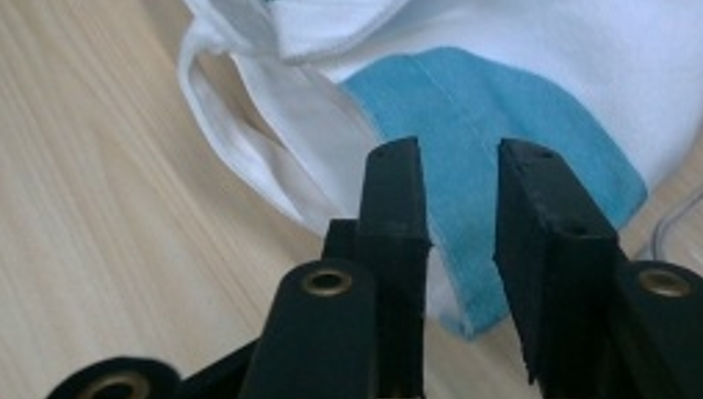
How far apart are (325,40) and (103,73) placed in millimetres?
100

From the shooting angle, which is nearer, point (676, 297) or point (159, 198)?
point (676, 297)

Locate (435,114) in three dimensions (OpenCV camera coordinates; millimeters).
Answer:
(26, -26, 180)

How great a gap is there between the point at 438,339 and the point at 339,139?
0.232ft

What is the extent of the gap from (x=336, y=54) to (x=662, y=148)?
106 millimetres

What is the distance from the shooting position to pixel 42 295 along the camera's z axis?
0.207m

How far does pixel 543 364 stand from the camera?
3.12 inches

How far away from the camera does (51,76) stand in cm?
24.1

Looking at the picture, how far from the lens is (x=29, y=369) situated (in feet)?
0.649

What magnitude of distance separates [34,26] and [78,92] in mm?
41

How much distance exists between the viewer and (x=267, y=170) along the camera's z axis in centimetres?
21.3

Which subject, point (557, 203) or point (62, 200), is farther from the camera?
point (62, 200)

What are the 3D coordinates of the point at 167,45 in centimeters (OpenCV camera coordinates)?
(-7.3, -6.2, 24.3)

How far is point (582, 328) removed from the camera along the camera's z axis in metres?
0.076

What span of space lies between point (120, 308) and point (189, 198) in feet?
0.136

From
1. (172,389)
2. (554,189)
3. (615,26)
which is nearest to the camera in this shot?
(172,389)

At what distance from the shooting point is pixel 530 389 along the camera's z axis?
0.183 metres

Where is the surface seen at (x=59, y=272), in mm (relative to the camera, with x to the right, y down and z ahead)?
(-95, 24, 209)

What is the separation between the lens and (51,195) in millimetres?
220

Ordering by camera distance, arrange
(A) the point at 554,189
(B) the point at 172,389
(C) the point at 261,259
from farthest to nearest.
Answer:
1. (C) the point at 261,259
2. (A) the point at 554,189
3. (B) the point at 172,389

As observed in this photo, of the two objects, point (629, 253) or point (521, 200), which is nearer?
point (521, 200)

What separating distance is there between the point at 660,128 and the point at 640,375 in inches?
5.25

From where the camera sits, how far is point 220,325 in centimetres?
19.8
